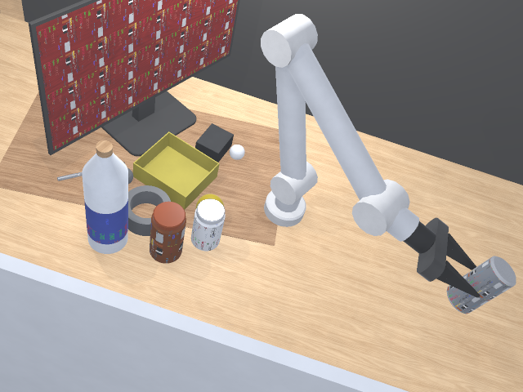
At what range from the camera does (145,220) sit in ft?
4.42

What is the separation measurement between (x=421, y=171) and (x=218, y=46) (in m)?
0.65

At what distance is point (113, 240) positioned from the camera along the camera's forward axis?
1296 millimetres

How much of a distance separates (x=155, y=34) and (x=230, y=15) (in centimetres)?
26.1

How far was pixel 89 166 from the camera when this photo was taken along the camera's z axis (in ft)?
3.76

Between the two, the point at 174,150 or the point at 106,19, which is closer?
the point at 106,19

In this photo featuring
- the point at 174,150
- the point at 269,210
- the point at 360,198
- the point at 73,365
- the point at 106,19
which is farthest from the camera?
the point at 174,150

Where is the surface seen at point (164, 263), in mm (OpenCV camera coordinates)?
(-215, 150, 1338)

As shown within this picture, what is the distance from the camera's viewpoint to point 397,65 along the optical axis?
1.69m

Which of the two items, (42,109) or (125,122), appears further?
(125,122)

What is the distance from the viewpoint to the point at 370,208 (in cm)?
110.6

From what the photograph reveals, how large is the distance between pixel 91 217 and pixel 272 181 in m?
0.41

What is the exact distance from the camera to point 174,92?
5.487 ft

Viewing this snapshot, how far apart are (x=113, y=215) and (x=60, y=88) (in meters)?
0.29

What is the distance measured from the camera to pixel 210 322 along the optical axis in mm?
1279

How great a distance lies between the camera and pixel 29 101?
1.56 meters

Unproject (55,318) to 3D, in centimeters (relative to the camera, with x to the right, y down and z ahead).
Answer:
(-28.6, 17.1, 83.7)
